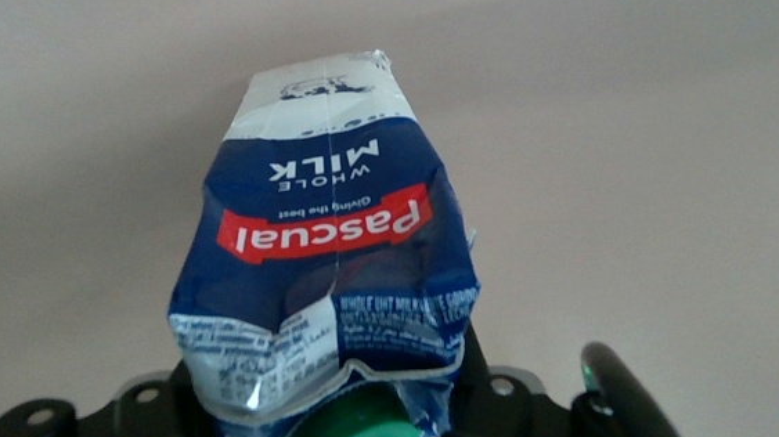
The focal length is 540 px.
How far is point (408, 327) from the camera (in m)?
0.106
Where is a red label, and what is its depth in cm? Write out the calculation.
Location: (255, 239)
Edge pixels: (217, 240), (431, 211)
Span in pixels = √((431 - 217)² + (240 - 211)²) = 216 px
True span ≈ 5.2 cm
Distance from the camera = focal length · true span / span in pixels = 540 · 5.2 / 216 = 13.0 cm
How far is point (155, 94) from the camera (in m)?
0.394
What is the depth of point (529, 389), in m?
0.117
